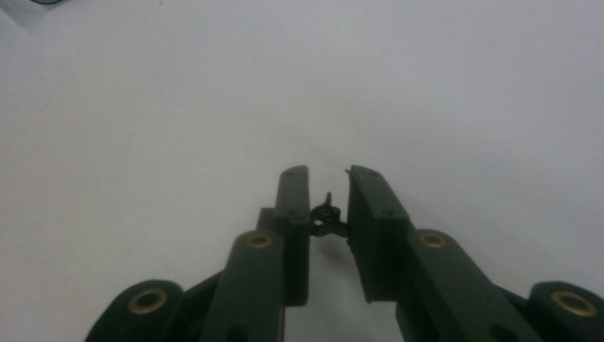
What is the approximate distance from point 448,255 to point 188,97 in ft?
0.491

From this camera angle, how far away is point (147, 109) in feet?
0.542

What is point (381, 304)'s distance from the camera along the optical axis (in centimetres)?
11.1

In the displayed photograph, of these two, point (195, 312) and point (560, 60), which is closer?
point (195, 312)

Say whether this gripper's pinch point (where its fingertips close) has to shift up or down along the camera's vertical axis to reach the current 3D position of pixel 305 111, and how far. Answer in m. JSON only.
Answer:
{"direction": "up", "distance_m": 0.037}

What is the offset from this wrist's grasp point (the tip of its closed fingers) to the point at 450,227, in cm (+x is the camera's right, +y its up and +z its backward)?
(5.1, -1.6, -1.2)

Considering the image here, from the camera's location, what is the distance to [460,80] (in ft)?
0.542

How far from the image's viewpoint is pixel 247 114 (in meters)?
0.159

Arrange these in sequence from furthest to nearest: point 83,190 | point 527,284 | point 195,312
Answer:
point 83,190 → point 527,284 → point 195,312

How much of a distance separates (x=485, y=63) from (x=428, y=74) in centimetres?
3.4

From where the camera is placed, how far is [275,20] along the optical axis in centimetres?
19.9

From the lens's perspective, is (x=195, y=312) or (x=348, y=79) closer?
(x=195, y=312)

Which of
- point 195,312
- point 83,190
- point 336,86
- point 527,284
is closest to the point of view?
point 195,312

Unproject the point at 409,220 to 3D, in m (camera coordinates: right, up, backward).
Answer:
(0.026, -0.012, -0.073)

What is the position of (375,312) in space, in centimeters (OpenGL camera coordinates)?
(2.6, -5.0, -11.0)

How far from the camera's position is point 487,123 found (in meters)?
0.150

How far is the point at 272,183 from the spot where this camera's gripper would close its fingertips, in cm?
3.4

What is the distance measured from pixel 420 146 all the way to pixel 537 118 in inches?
2.41

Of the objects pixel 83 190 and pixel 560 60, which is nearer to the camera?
pixel 83 190

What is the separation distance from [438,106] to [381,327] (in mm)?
108

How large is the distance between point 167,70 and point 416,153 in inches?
5.72

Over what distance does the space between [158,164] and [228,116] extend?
41 mm

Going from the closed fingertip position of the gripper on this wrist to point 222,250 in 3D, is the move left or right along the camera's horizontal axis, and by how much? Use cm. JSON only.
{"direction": "left", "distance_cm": 4.0}

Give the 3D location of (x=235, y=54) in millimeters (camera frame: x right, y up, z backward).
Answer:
(-39, 69, -184)

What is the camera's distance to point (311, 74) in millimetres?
172

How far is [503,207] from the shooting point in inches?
5.01

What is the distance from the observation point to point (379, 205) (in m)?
0.077
